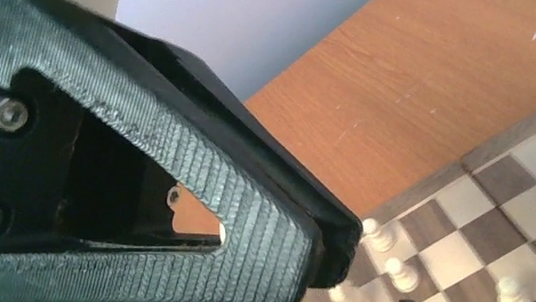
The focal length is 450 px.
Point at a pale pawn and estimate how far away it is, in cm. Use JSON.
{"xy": [406, 278], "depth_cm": 27.9}
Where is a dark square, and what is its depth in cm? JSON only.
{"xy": [492, 233], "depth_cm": 27.5}
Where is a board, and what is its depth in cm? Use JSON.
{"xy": [514, 211], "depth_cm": 27.6}
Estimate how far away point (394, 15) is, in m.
0.512
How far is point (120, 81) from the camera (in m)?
0.076
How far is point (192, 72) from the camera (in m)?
0.114
